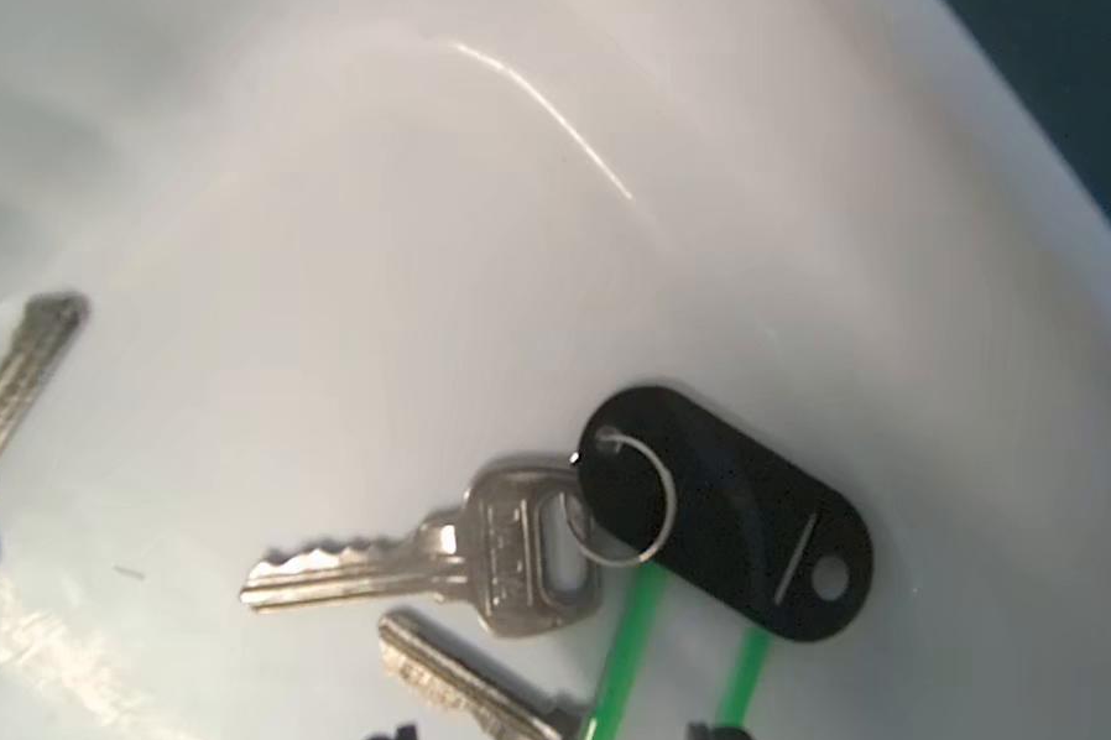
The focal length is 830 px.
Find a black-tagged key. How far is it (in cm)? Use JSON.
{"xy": [772, 548], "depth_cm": 12.3}
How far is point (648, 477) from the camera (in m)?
0.122
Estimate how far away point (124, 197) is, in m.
0.113
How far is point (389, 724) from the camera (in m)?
0.127
